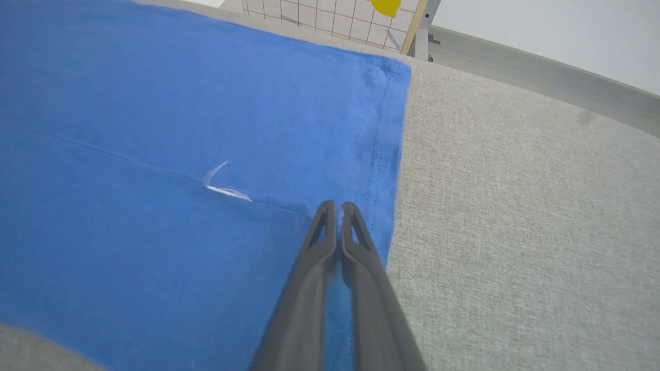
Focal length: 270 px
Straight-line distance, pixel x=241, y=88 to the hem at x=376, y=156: 0.095 m.
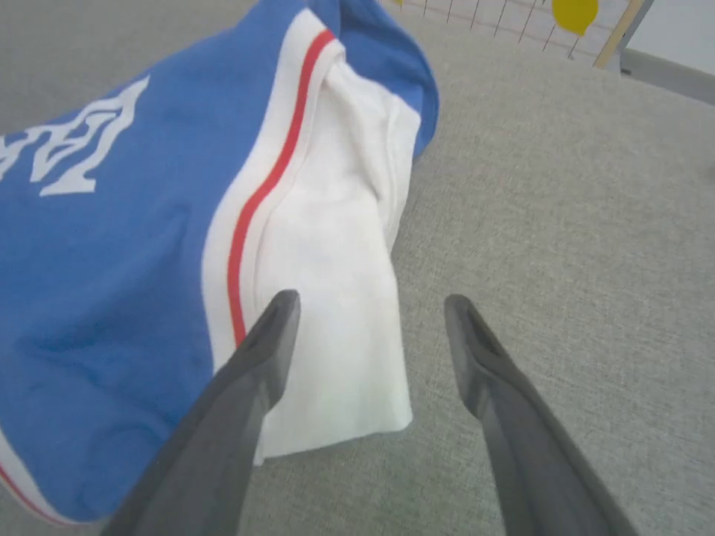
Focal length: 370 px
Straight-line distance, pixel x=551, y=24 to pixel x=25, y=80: 0.701 m.
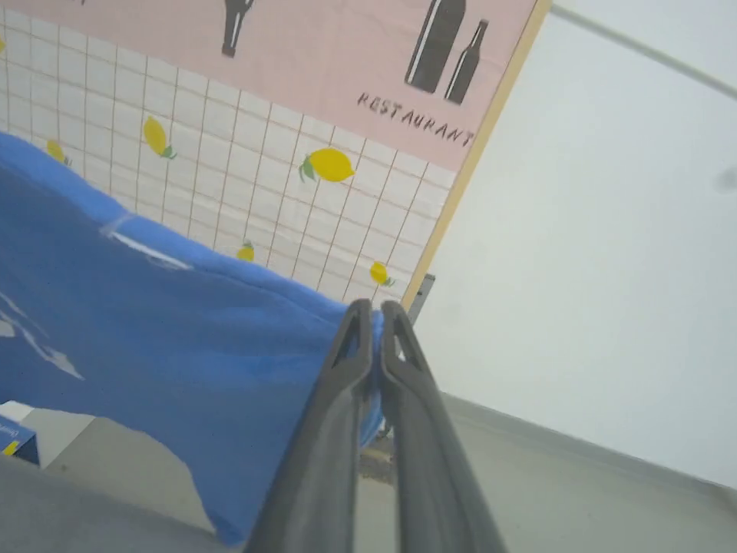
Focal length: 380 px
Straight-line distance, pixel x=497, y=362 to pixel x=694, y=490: 0.630 m.
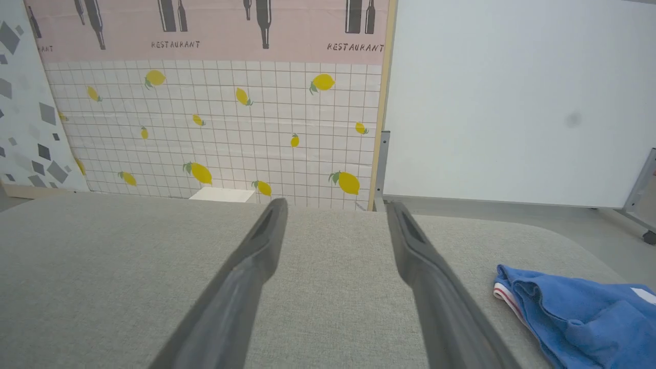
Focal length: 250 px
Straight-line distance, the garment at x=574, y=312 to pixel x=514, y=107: 0.870 m.
